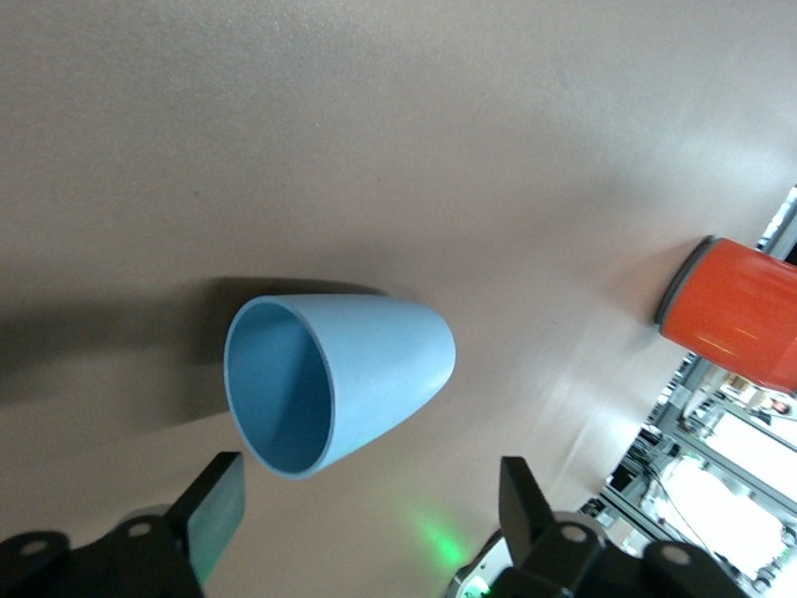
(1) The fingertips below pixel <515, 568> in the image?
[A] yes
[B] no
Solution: [B] no
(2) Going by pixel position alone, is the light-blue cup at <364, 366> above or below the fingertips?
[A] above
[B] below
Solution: [A] above
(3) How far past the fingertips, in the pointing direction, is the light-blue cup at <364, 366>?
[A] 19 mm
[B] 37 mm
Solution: [A] 19 mm
